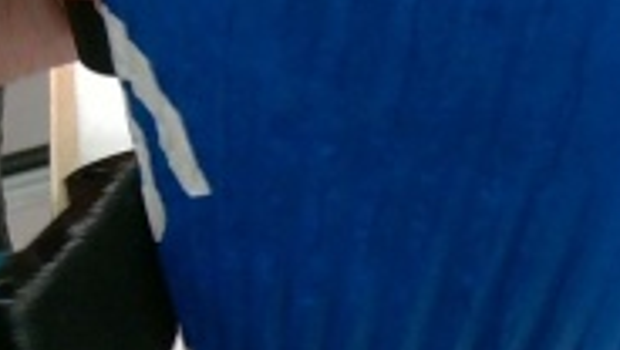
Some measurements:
(1) Work out how far the cup near (453, 190) is from point (119, 314). In m, please.
Solution: Straight line: 0.044 m.
(2) How far into the scene is the cup near (453, 190), counting from the camera in m?
Solution: 0.064 m or so.
(3) Could you estimate how far point (507, 324) is from the camera in m?
Solution: I'd say 0.069 m.
(4) Can you tell how far point (203, 156) is from the camera in m?
Solution: It's 0.076 m away.
(5) Between point (547, 176) and point (379, 55), how far is it in m?
Solution: Around 0.018 m.
(6) the depth at point (119, 314) in m?
Solution: About 0.088 m.
(7) Let me check the distance from point (318, 267) to point (581, 314). In m, please.
Solution: The distance is about 0.026 m.
